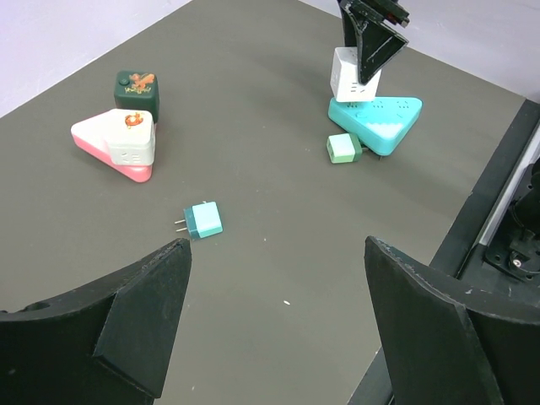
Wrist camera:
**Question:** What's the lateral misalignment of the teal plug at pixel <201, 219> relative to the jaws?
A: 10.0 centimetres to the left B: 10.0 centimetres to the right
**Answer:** A

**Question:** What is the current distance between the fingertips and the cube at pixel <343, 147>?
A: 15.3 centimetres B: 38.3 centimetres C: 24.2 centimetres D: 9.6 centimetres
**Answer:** B

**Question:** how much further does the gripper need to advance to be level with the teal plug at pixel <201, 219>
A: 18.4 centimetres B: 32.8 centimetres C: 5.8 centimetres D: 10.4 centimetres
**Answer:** A

